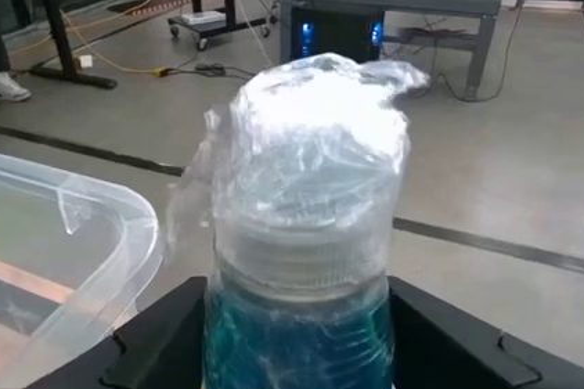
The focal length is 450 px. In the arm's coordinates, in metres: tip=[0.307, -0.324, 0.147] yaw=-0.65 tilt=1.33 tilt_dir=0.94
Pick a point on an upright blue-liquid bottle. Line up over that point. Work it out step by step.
Upright blue-liquid bottle: pixel (296, 381)
Spot straight below the gripper: (299, 292)
Gap right in the picture ≈ -0.003 m
Gap up in the picture ≈ -0.026 m
Picture right, in the arm's axes = (cos(yaw), sin(yaw)) = (cos(-0.65), sin(-0.65)) = (0.796, -0.605)
Picture up, in the arm's axes = (-sin(yaw), cos(yaw)) = (0.605, 0.796)
Move = gap right × picture right + gap up × picture up = -0.003 × (0.796, -0.605) + (-0.026) × (0.605, 0.796) = (-0.018, -0.019) m
Goal = tip + move = (0.307, -0.324) + (-0.018, -0.019) = (0.289, -0.343) m
Distance to move = √((-0.018)² + (-0.019)²) = 0.026 m
Lined up before the move (within 0.02 m)? 0.026 ≥ 0.02, so no
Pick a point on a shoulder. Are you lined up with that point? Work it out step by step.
Shoulder: pixel (248, 341)
Spot straight below the gripper: (299, 292)
Gap right in the picture ≈ -0.011 m
Gap up in the picture ≈ -0.021 m
Picture right, in the arm's axes = (cos(yaw), sin(yaw)) = (cos(-0.65), sin(-0.65)) = (0.796, -0.605)
Picture up, in the arm's axes = (-sin(yaw), cos(yaw)) = (0.605, 0.796)
Move = gap right × picture right + gap up × picture up = -0.011 × (0.796, -0.605) + (-0.021) × (0.605, 0.796) = (-0.021, -0.010) m
Goal = tip + move = (0.307, -0.324) + (-0.021, -0.010) = (0.286, -0.334) m
Distance to move = √((-0.021)² + (-0.010)²) = 0.023 m
Lined up (within 0.02 m)? 0.023 ≥ 0.02, so no
